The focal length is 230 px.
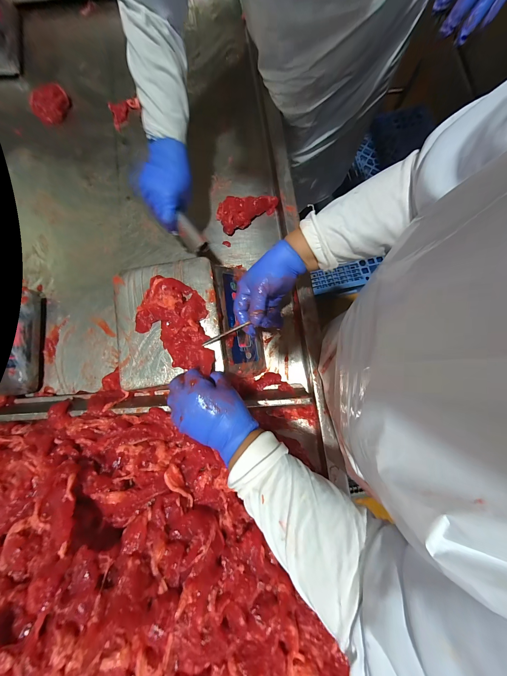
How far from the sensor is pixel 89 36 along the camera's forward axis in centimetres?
65.9

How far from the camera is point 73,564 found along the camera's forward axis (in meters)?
0.306

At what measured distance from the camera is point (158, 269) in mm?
438

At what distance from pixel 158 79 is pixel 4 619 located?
2.531ft

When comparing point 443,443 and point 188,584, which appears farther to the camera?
point 188,584

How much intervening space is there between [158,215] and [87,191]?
332mm

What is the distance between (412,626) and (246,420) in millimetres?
217

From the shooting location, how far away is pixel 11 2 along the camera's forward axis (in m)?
0.667

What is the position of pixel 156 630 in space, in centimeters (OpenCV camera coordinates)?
(-12.1, 36.8, 29.4)

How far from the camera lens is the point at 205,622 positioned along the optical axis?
322 mm

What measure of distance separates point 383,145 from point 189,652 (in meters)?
1.811

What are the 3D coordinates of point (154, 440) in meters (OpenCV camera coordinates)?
(-0.183, 0.189, 0.432)

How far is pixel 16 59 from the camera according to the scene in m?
0.648

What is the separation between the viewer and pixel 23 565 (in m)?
0.315

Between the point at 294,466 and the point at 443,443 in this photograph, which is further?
the point at 294,466

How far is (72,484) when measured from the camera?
1.160 ft

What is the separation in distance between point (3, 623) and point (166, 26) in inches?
32.55

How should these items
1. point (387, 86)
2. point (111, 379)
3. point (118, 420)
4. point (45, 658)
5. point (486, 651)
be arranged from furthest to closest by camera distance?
point (387, 86)
point (111, 379)
point (118, 420)
point (45, 658)
point (486, 651)

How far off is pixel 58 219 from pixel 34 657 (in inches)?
30.97

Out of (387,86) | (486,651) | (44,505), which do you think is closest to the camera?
(486,651)

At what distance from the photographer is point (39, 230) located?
1.966ft

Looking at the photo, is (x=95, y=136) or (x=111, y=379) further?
(x=95, y=136)

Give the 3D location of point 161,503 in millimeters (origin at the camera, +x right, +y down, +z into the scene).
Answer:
(-145, 261, 370)
